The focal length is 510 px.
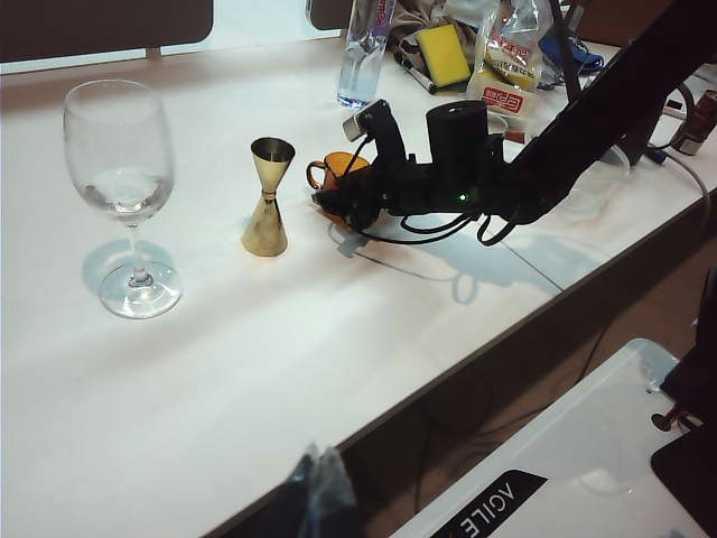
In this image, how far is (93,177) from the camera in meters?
0.378

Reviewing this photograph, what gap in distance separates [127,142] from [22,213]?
264 mm

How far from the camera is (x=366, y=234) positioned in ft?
2.053

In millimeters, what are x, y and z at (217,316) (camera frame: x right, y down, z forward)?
(-147, 45, 499)

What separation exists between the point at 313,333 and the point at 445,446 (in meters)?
0.719

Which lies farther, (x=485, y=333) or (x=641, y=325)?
(x=641, y=325)

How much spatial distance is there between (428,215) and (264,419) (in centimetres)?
36.3

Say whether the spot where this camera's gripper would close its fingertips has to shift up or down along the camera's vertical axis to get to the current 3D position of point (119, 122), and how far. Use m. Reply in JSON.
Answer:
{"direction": "up", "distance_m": 0.143}

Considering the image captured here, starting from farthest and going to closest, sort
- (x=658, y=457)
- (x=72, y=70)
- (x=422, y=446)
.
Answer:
(x=422, y=446) → (x=72, y=70) → (x=658, y=457)

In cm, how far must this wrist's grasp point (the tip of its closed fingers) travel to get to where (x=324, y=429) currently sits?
35.9

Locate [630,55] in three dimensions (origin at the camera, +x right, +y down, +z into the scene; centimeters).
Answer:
(20.2, -16.5, 39.3)

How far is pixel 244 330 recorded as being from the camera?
49.5 centimetres

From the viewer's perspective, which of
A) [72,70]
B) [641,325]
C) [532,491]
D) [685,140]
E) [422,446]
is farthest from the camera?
[641,325]

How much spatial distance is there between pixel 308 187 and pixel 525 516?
453mm

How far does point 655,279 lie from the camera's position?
169.2cm

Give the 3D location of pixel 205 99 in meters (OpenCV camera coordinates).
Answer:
(-0.248, -0.262, 0.781)

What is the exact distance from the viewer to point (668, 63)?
38.4cm

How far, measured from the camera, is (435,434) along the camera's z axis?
1.127 meters

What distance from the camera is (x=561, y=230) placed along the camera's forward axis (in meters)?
0.723

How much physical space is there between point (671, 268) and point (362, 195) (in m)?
1.577

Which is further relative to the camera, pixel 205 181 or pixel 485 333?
pixel 205 181

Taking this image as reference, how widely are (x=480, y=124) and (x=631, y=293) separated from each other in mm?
1351

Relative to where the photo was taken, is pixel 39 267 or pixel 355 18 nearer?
pixel 39 267

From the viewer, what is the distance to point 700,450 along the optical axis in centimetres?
49.9

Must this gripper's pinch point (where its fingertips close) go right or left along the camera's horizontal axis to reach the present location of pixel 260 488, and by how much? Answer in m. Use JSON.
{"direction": "left", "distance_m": 0.074}

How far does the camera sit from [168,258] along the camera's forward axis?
54.1 centimetres

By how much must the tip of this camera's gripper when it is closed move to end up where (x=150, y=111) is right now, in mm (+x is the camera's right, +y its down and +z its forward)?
(-149, -154, 279)
